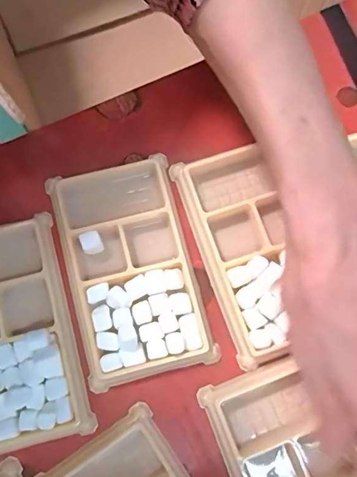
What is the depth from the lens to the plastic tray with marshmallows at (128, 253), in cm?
26.4
